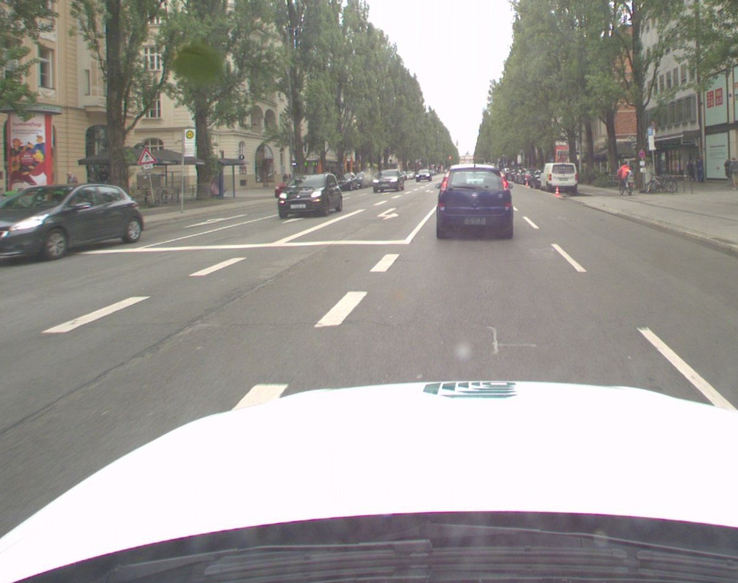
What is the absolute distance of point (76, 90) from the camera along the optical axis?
35741mm

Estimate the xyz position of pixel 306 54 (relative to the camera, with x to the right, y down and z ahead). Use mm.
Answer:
(-6041, -22268, 52780)

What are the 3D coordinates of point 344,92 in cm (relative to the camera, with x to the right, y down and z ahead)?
(-328, -2519, 7153)

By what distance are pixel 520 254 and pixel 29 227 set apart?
925 centimetres

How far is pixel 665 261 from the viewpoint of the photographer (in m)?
8.67

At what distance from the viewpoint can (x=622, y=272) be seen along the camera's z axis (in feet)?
26.3

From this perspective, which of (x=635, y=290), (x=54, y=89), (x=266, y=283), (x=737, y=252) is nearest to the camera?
(x=635, y=290)

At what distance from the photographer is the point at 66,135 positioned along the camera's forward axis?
1392 inches

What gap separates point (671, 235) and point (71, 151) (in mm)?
34773

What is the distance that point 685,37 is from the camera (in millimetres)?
17151

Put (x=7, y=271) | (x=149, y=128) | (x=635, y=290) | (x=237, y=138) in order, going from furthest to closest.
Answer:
(x=237, y=138), (x=149, y=128), (x=7, y=271), (x=635, y=290)

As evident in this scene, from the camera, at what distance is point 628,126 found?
59721mm

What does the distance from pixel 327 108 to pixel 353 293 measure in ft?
197

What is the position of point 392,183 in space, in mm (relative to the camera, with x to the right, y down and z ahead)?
(1724, -7633, 40661)

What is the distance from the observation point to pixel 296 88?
5320cm

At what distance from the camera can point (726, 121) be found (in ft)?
109

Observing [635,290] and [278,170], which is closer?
[635,290]

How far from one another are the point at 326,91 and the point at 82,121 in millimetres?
21898

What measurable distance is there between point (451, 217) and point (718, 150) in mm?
33372

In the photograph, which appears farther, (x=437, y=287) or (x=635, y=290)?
(x=437, y=287)

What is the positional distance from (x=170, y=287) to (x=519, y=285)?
4718mm

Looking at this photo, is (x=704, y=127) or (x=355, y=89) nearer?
(x=704, y=127)

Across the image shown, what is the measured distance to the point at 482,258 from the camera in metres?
9.48
